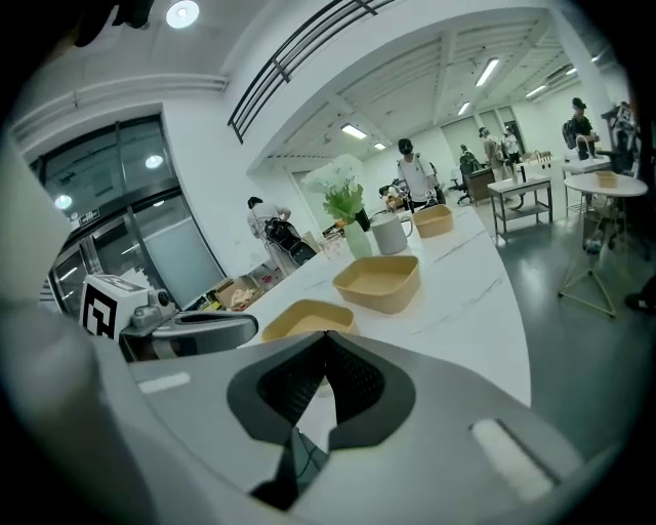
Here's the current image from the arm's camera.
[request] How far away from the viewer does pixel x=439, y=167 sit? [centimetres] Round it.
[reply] 429 centimetres
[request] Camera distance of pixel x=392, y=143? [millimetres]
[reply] 4551 millimetres
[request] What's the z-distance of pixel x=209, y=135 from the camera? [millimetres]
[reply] 2089 millimetres
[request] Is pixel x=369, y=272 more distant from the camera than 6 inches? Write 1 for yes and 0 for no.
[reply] 1
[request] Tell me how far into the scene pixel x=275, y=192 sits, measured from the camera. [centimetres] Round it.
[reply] 312 centimetres
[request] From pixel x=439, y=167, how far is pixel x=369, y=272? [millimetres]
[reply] 6251 millimetres
